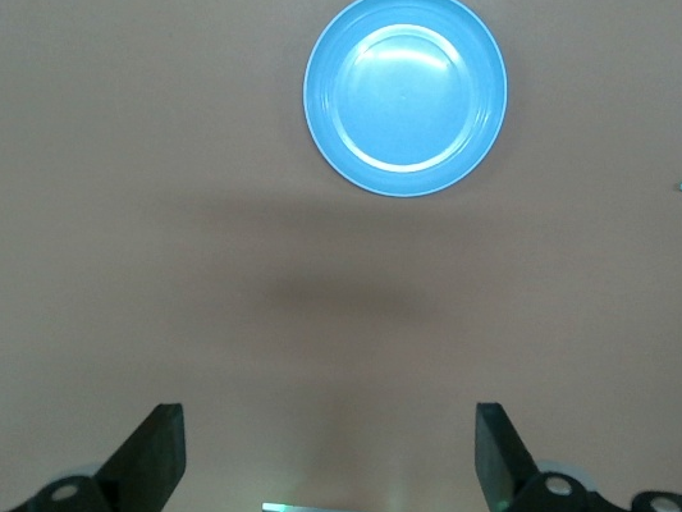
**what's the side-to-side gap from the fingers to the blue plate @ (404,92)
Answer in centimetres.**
5.2 cm to the right

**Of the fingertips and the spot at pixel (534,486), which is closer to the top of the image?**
the fingertips

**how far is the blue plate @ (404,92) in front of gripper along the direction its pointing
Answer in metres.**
0.348 m

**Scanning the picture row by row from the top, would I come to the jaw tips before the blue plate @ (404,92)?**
no

